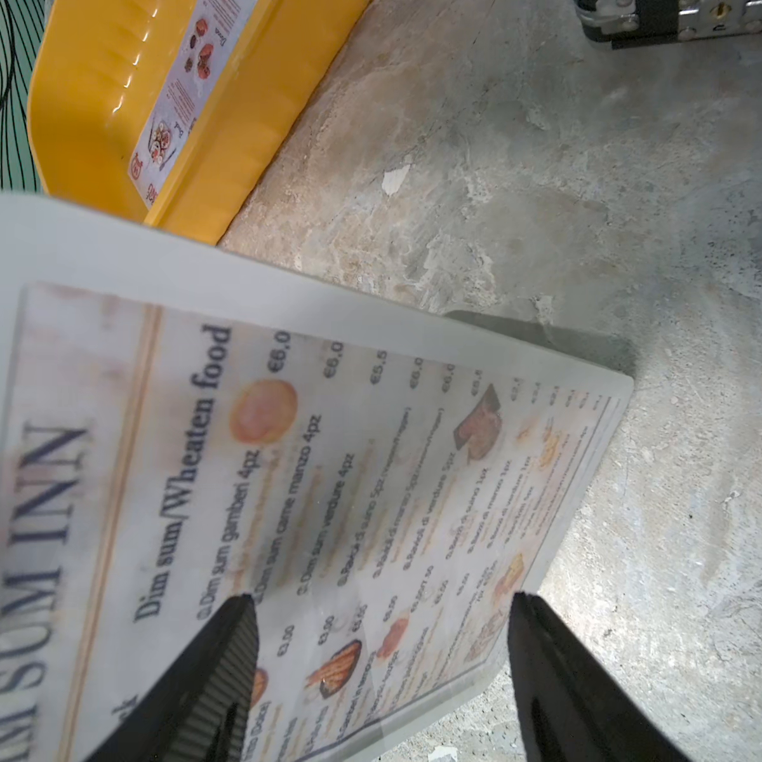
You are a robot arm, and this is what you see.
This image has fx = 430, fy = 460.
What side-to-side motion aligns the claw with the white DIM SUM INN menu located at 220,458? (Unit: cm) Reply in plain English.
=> Roughly 3.2 cm left for the white DIM SUM INN menu located at 220,458.
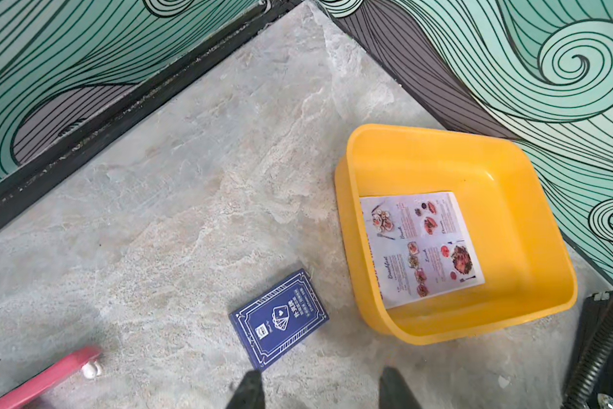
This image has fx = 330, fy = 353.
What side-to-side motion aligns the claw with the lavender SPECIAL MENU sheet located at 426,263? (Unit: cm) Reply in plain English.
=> Roughly 14.9 cm right for the lavender SPECIAL MENU sheet located at 426,263.
